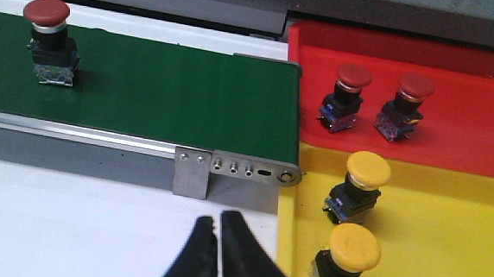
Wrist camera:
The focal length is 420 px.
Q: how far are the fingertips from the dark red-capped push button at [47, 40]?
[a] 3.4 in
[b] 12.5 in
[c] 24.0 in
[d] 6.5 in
b
